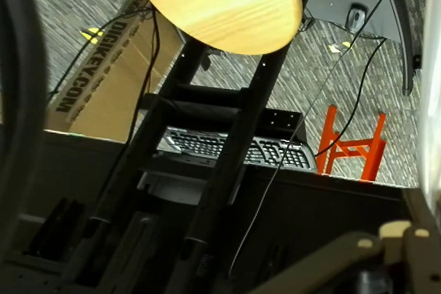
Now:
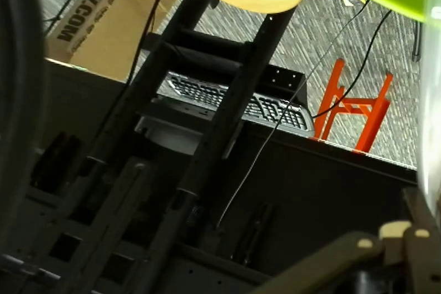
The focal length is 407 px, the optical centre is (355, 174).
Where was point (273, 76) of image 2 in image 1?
[272, 118]
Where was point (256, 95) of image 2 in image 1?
[256, 139]
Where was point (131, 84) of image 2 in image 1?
[131, 142]
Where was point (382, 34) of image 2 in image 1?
[370, 75]
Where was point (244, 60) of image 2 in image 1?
[241, 105]
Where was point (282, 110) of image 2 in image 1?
[283, 150]
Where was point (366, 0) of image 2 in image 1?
[350, 44]
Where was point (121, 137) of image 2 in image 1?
[124, 195]
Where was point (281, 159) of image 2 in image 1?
[287, 198]
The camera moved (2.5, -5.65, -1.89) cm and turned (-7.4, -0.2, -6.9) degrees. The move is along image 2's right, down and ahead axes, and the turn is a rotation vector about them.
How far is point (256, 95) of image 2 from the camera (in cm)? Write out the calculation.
In image 1: (256, 139)
Lens distortion: small
Corrected for the turn = (256, 139) rotated by (7.4, 0.2, 6.9) degrees = (264, 73)
Parallax in y = 73 - 95 = -22 px
Pixels from centre = 73 - 174 = -101 px
Depth = (focal length * move down - pixels from centre * move ahead) / parallax = (407 * (-5.65) - (-101) * (-1.89)) / (-22) = (-2299.55 - 190.89) / (-22) = -2490.44 / (-22) = 113.2 cm
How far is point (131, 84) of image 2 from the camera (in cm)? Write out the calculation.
In image 1: (131, 142)
Lens distortion: small
Corrected for the turn = (131, 142) rotated by (7.4, 0.2, 6.9) degrees = (136, 61)
Parallax in y = 61 - 84 = -23 px
Pixels from centre = 61 - 174 = -113 px
Depth = (focal length * move down - pixels from centre * move ahead) / parallax = (407 * (-5.65) - (-113) * (-1.89)) / (-23) = (-2299.55 - 213.57) / (-23) = -2513.12 / (-23) = 109.3 cm
